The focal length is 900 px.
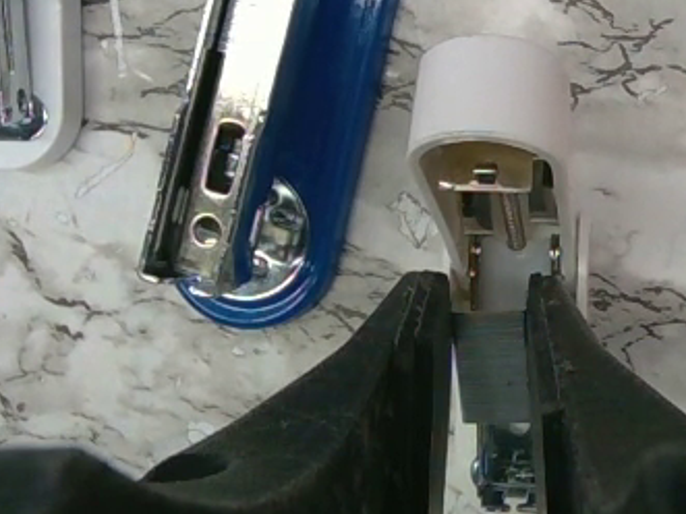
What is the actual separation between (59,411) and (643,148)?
14.3 cm

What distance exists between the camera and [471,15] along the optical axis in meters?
0.181

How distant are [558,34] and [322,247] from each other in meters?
0.066

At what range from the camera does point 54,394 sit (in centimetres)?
22.2

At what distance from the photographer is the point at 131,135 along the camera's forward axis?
0.207 metres

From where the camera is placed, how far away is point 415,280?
0.457 ft

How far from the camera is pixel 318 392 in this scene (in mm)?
98

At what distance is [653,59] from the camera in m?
0.172

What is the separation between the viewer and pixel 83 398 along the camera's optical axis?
0.722 ft

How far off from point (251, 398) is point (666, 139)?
0.347ft

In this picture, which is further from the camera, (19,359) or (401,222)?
(19,359)

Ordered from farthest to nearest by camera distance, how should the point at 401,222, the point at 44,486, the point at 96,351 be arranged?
the point at 96,351 > the point at 401,222 > the point at 44,486

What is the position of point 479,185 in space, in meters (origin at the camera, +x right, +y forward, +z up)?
(0.020, 0.132, 0.011)

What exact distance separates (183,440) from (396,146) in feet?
0.269

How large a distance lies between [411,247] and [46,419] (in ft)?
0.308

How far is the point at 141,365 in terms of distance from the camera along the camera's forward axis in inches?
8.45

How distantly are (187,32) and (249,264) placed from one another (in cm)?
5.7

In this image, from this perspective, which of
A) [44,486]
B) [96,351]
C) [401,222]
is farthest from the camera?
[96,351]

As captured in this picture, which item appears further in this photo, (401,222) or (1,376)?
(1,376)

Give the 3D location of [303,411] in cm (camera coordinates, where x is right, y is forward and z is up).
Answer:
(-0.3, 9.3, -1.5)

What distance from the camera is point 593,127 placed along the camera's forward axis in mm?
177

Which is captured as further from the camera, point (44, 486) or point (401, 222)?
point (401, 222)

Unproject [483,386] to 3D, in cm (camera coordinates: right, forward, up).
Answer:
(2.5, 15.8, -2.3)
